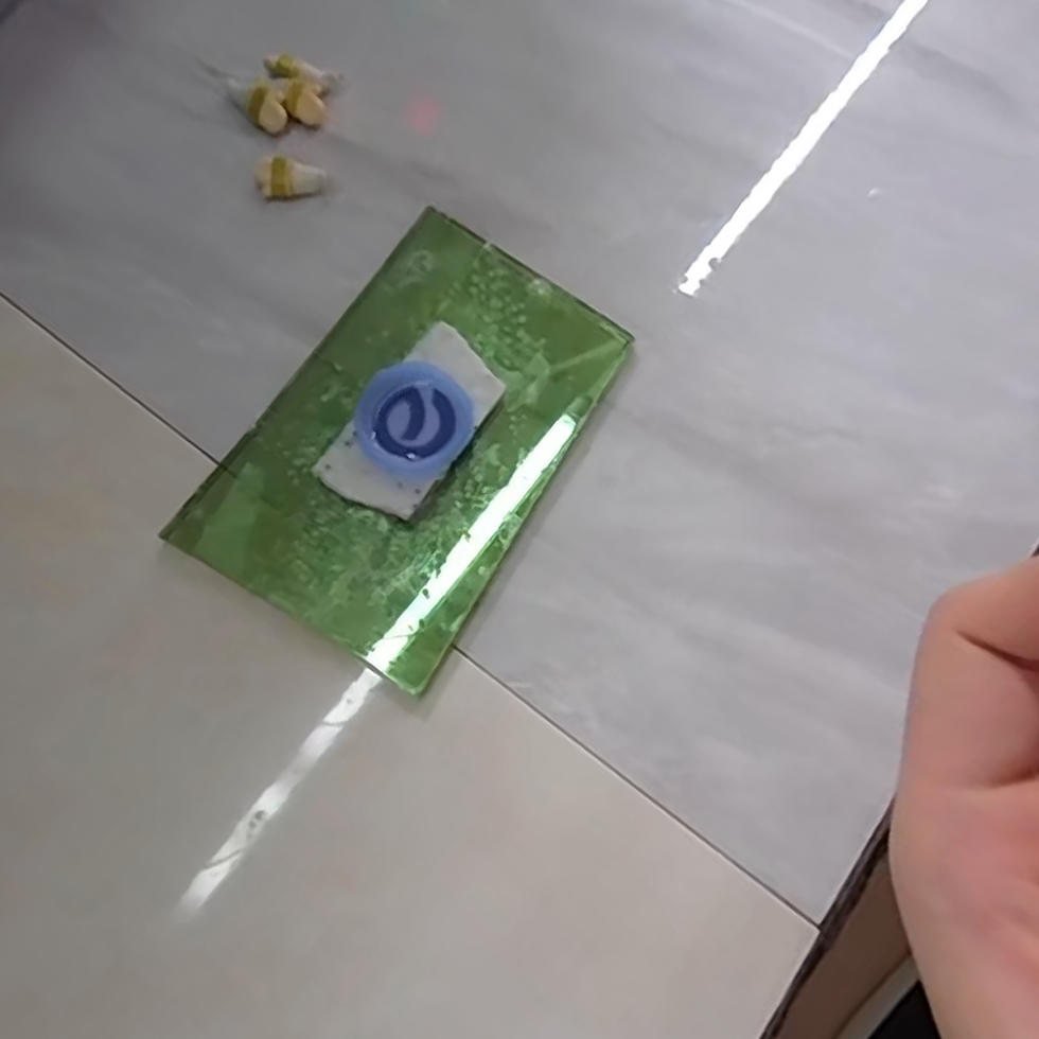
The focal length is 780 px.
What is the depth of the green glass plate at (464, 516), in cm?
18.5
